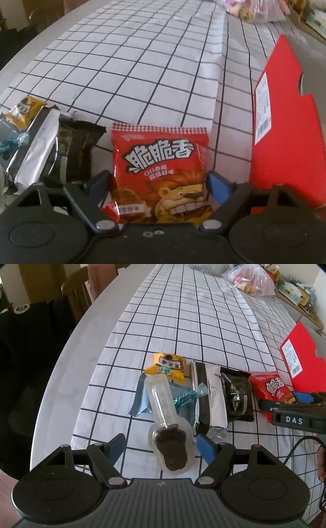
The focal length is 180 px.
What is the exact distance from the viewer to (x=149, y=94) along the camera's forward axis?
0.228 meters

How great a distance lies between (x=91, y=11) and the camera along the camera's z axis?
0.398m

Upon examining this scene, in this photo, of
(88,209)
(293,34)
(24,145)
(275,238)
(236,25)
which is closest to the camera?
(275,238)

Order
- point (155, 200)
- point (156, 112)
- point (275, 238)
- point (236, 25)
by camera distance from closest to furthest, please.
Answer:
1. point (275, 238)
2. point (155, 200)
3. point (156, 112)
4. point (236, 25)

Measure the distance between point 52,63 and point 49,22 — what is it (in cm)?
50.8

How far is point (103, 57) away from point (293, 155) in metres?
0.290

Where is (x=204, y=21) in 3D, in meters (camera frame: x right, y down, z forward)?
(0.103, -0.269, 0.371)

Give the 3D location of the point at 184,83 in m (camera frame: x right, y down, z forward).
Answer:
(0.029, -0.067, 0.244)

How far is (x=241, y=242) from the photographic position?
0.045m

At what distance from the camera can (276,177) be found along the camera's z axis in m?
0.119

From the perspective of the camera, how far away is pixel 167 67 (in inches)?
10.28

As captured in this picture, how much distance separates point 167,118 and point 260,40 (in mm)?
354

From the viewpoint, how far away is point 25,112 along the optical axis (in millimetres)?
176

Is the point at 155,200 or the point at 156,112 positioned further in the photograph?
the point at 156,112

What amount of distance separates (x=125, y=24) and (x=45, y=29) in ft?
0.765

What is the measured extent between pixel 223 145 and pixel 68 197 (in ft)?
0.549

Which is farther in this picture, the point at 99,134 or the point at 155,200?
the point at 99,134

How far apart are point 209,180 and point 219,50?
25.6 centimetres

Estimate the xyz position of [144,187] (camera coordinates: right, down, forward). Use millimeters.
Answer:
(-13, 39, 123)

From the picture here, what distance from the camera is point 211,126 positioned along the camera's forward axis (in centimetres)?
20.5

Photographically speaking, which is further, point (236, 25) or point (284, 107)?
point (236, 25)

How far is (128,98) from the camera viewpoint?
223 millimetres

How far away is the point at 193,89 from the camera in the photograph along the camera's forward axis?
23.9 cm
